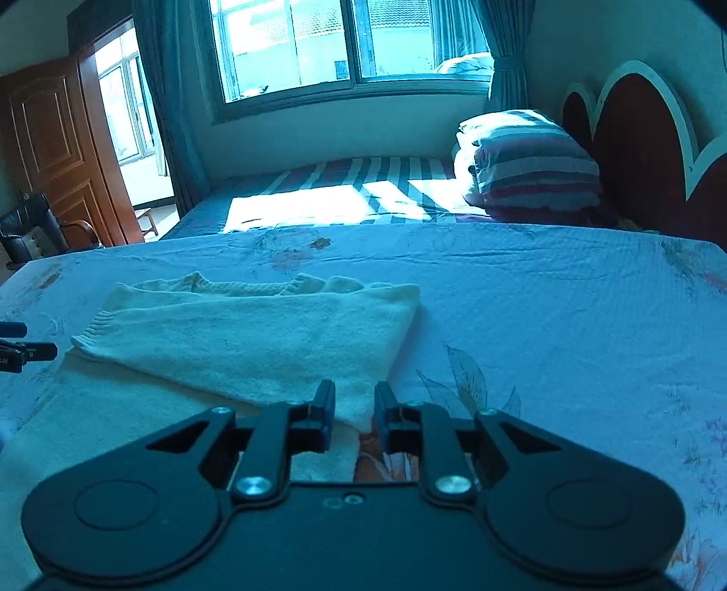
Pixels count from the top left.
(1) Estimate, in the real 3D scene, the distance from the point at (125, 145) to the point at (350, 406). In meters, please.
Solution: 4.728
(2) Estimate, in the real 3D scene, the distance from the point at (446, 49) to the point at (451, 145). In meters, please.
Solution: 1.426
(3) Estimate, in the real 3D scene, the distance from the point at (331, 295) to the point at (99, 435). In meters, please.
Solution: 0.269
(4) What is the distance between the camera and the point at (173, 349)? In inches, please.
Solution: 11.6
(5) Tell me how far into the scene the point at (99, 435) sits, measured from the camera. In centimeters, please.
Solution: 22.8
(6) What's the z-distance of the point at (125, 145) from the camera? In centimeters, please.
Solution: 321.3
